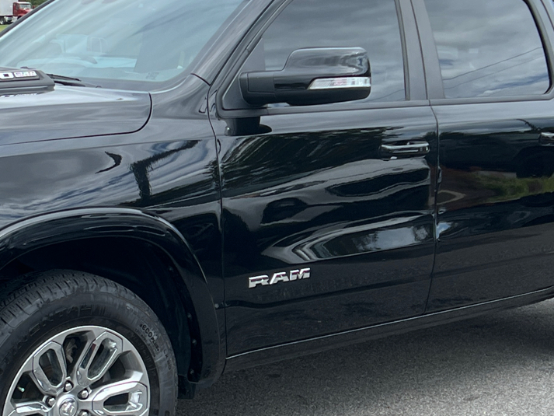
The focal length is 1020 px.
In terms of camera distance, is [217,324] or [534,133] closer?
[217,324]

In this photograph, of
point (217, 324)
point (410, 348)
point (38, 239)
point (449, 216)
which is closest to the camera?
point (38, 239)

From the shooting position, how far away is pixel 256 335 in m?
3.60

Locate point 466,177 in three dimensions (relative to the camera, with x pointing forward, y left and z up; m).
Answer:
(4.21, -0.75, 0.12)

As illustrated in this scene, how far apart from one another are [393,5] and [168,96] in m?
1.25

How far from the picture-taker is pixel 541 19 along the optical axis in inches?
197

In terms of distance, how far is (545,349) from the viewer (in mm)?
5717

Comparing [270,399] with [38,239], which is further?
[270,399]

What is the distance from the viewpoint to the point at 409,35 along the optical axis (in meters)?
4.23

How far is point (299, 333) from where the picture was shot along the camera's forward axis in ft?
12.3

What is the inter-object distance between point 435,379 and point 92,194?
2551 mm

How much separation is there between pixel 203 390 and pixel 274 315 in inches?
48.8

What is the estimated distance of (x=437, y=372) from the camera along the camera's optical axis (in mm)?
5166

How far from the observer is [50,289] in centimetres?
301

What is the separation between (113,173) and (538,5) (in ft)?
8.88

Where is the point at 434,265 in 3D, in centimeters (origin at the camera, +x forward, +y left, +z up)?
(413, -62, -23)

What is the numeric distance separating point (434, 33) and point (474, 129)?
0.44 metres

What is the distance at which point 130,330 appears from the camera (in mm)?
3184

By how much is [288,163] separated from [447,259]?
0.94m

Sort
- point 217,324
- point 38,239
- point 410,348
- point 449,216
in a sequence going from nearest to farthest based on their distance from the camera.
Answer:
point 38,239
point 217,324
point 449,216
point 410,348

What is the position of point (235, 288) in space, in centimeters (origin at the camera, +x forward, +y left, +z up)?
(346, 14, -27)

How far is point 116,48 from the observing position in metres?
3.91

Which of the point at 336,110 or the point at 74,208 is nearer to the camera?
the point at 74,208
